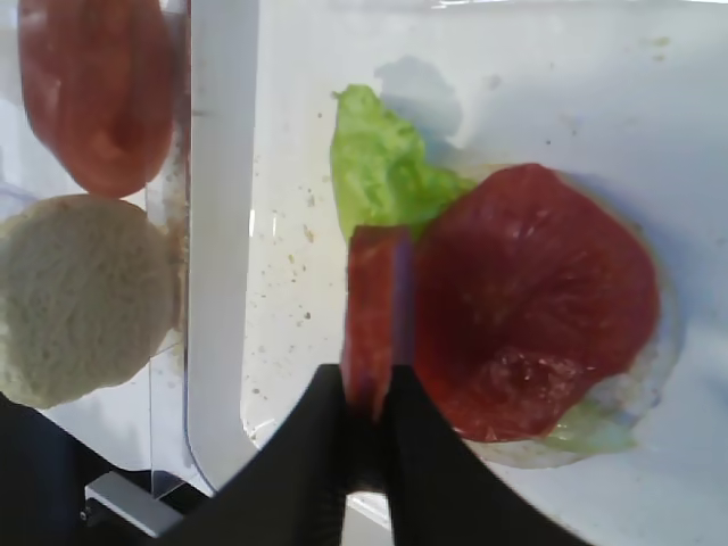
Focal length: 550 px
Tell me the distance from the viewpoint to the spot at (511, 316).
0.146 metres.

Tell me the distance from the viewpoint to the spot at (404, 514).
0.086 metres.

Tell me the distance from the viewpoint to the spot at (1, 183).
0.335 metres.

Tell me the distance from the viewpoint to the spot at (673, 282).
0.149 metres.

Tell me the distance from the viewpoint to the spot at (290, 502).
0.070 metres.

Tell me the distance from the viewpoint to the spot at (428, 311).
0.154 metres.

